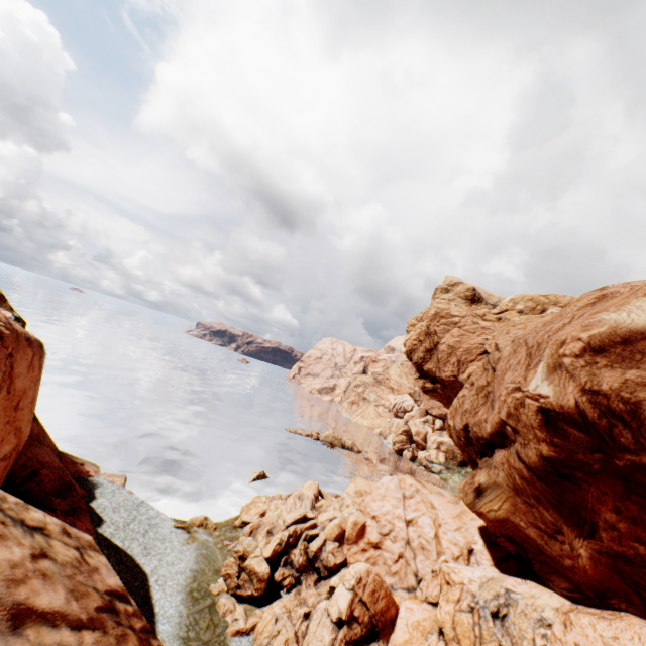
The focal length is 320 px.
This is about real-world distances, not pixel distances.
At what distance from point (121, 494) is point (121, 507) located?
3202 millimetres

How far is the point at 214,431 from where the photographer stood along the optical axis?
55.3 m

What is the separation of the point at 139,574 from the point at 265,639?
8.91m

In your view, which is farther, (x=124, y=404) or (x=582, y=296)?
(x=124, y=404)

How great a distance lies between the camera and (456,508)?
78.9ft

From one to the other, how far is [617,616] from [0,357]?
28.1 metres

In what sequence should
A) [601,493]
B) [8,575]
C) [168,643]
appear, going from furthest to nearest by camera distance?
[168,643] > [601,493] > [8,575]

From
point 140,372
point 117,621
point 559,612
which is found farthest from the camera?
point 140,372

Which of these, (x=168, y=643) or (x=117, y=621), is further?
(x=168, y=643)

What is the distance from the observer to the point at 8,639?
9.76ft

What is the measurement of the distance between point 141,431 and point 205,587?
2992 cm

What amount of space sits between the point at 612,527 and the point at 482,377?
36.3ft

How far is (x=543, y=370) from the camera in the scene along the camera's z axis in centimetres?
1445

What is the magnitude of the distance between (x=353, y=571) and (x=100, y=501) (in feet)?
68.9

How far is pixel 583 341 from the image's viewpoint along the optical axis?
13.4 metres

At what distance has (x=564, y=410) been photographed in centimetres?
1366

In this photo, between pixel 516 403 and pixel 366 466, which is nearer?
pixel 516 403

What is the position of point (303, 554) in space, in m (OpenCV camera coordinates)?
(-1.53, 18.05, 25.17)

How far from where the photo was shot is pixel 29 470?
20578mm

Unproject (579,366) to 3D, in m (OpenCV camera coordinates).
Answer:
(10.62, 1.81, 13.35)

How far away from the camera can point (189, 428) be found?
52.9 meters

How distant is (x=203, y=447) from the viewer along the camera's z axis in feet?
155

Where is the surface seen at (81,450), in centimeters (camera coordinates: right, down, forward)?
(-2680, 1416, 3581)
